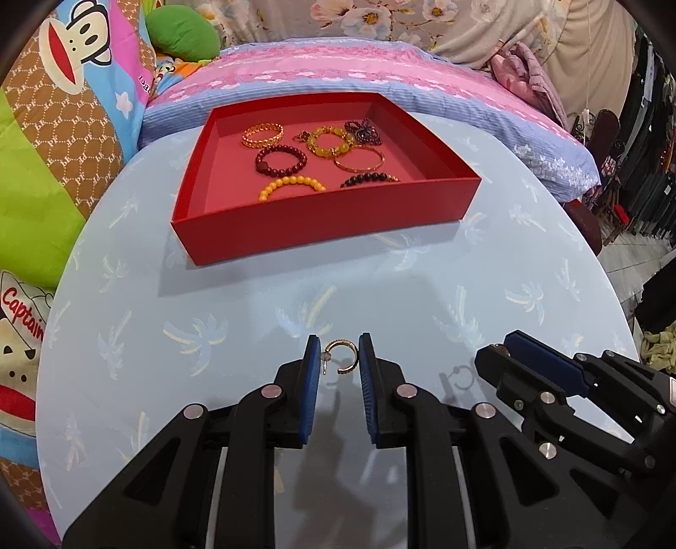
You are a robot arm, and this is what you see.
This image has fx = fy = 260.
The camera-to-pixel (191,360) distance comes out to 0.143 m.
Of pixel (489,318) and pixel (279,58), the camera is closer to pixel (489,318).
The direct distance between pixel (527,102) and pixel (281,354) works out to 1.237 m.
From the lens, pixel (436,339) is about 0.161 m away.
